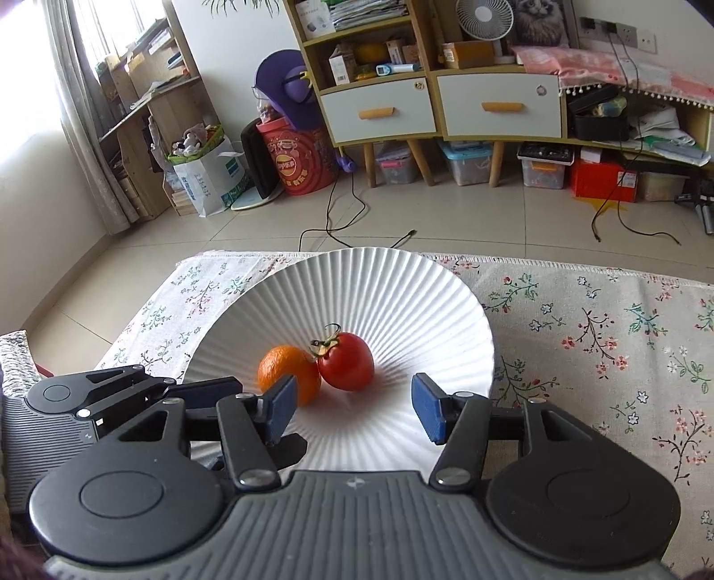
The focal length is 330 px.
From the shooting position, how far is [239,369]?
0.772 feet

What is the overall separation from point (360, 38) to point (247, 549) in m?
1.255

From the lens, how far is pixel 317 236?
1.053 m

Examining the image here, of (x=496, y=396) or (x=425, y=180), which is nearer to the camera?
(x=496, y=396)

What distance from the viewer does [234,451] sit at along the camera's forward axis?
0.213 feet

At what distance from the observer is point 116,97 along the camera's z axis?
1527mm

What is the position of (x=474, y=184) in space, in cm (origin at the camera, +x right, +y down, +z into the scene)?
(40.7, -40.4, 103.0)

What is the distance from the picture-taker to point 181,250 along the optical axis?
1.337m

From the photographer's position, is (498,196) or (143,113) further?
(143,113)

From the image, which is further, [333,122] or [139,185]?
[139,185]

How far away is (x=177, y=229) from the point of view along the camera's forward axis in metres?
1.545

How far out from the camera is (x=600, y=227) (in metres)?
0.721

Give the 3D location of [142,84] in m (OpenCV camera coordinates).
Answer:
(-1.396, -1.442, 1.487)

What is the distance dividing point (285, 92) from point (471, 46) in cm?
66.6

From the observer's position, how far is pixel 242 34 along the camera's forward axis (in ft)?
3.380

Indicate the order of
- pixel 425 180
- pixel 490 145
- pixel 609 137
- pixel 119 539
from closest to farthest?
1. pixel 119 539
2. pixel 609 137
3. pixel 490 145
4. pixel 425 180

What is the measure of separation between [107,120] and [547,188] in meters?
2.598

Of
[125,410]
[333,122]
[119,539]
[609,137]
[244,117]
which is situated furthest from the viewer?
[244,117]

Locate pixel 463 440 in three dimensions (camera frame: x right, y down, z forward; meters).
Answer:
(0.025, 0.032, 0.070)

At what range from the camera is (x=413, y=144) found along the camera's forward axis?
1000 millimetres

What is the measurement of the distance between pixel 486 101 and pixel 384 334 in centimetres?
87.9

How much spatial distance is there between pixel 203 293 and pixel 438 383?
1.004 feet

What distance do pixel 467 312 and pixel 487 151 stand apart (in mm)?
956
